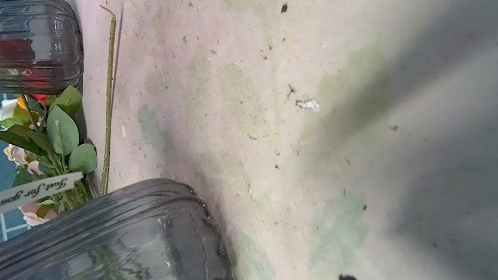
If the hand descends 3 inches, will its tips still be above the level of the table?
No.
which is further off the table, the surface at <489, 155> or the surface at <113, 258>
The surface at <113, 258> is higher.
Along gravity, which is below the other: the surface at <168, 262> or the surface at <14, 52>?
It's the surface at <168, 262>.
